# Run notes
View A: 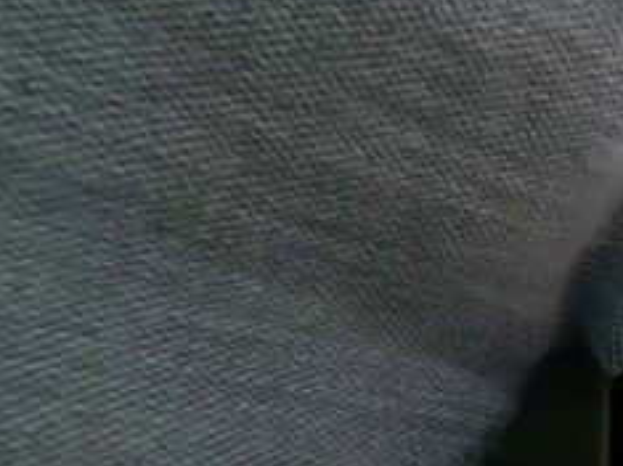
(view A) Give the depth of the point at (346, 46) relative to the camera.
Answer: Roughly 0.090 m
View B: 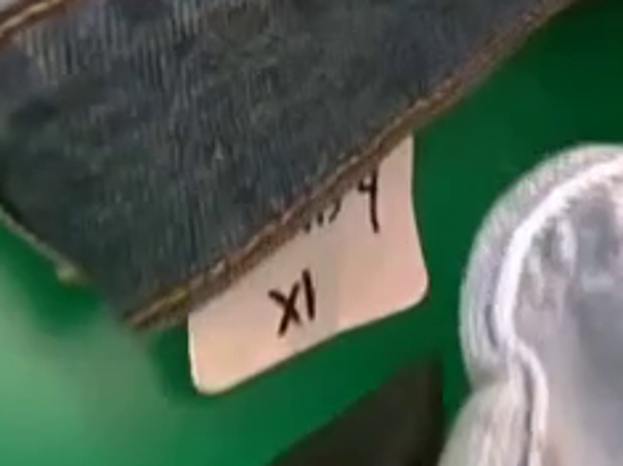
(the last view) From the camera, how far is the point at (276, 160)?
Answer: Roughly 0.116 m
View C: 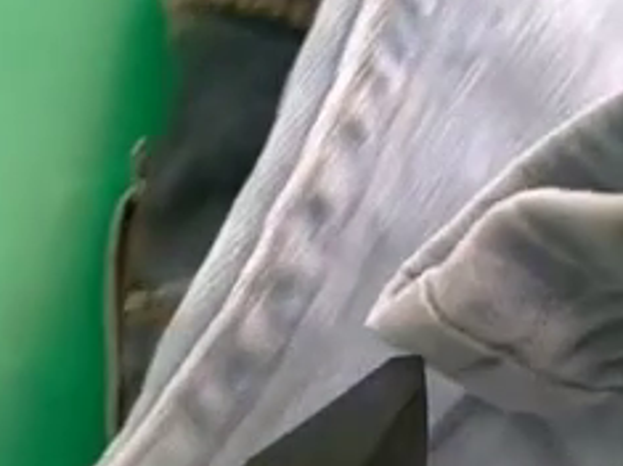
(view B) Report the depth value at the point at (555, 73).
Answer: Roughly 0.180 m
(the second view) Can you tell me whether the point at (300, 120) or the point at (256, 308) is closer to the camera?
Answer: The point at (300, 120)
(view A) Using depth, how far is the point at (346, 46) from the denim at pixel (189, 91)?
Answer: Roughly 0.016 m
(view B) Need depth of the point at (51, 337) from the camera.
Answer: Roughly 0.134 m
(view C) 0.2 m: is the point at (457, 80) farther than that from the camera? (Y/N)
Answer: N
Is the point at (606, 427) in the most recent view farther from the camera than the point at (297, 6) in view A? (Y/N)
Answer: Y
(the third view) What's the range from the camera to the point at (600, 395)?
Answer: Roughly 0.108 m
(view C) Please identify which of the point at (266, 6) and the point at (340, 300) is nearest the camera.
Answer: The point at (340, 300)
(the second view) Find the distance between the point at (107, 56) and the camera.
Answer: Roughly 0.109 m
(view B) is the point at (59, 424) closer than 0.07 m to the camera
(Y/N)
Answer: N
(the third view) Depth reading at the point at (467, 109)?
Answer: Roughly 0.125 m
